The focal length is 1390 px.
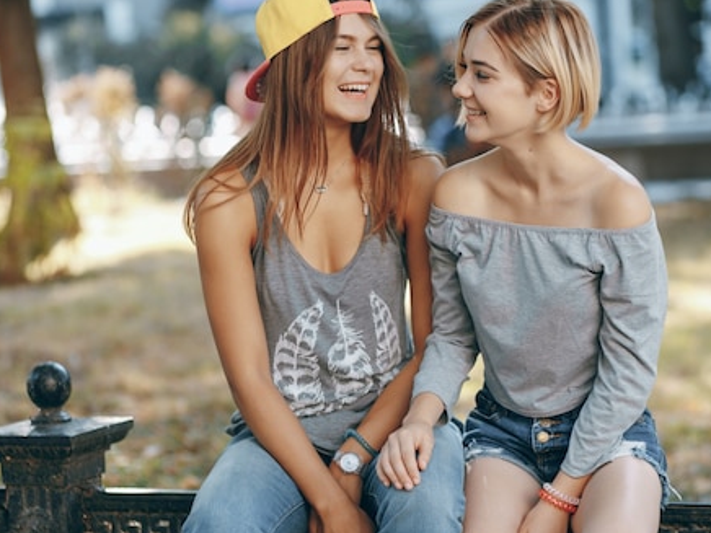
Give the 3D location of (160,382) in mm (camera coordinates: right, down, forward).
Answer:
(-1054, 626, 7538)

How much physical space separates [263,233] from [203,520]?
69 cm

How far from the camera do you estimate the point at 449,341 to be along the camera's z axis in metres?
3.16

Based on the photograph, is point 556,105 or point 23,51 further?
point 23,51

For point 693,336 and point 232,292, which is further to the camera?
point 693,336

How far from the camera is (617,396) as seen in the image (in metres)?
2.90

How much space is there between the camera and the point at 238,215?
3145mm

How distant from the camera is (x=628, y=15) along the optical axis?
3643 cm

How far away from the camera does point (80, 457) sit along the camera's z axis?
327cm

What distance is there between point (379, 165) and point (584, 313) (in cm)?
61

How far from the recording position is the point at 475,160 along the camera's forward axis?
3191 millimetres

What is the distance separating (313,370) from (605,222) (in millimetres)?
749

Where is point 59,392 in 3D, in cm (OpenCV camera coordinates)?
(-70, 30, 328)

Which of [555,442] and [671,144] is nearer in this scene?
[555,442]

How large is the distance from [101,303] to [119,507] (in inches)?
272

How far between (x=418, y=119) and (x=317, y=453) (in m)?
16.2

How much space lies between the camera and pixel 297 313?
3186 millimetres

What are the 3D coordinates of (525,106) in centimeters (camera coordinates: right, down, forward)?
(37, -35, 301)

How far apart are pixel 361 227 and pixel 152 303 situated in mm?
7013

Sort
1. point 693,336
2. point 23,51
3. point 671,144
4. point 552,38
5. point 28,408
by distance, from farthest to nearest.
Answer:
1. point 671,144
2. point 23,51
3. point 693,336
4. point 28,408
5. point 552,38

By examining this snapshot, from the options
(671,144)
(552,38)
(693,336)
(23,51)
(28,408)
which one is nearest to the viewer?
(552,38)

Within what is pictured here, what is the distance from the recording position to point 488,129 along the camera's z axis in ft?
9.96

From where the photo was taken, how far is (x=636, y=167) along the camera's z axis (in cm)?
1919
